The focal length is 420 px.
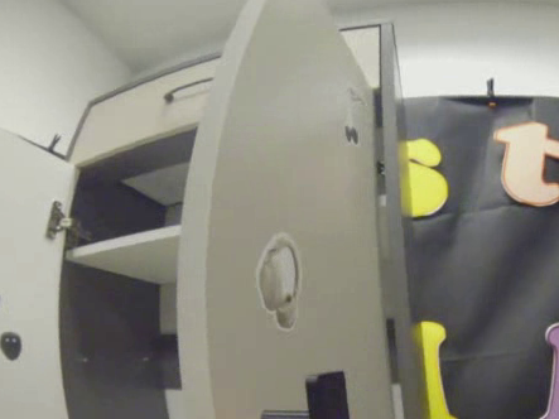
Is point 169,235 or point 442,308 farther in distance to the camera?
point 442,308

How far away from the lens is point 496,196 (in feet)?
2.955

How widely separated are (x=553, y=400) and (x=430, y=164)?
736mm

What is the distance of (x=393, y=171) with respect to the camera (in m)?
0.416

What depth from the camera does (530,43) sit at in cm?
122.1

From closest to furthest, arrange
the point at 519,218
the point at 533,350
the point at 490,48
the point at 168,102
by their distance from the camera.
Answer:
the point at 168,102 → the point at 533,350 → the point at 519,218 → the point at 490,48

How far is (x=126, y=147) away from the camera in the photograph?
22.94 inches

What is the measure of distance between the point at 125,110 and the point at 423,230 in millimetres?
720

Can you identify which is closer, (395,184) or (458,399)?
(395,184)

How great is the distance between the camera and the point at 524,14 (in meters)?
1.402

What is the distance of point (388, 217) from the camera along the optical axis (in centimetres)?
40.0

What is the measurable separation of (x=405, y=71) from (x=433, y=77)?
0.312 ft

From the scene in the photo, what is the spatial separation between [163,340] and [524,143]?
3.338 ft

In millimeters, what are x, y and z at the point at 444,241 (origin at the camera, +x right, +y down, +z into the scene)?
(393, 82, 904)

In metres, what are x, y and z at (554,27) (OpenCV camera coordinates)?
(1.010, -0.987, 1.296)

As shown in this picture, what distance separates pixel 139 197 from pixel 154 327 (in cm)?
26.9

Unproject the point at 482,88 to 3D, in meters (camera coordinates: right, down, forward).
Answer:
(0.576, -0.459, 1.105)

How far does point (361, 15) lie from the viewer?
1.760m

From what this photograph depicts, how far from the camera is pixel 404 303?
35.5cm

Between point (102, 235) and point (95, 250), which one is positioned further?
point (102, 235)

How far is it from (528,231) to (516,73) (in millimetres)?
677

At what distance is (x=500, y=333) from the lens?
0.760 m

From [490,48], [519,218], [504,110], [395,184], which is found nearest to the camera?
[395,184]
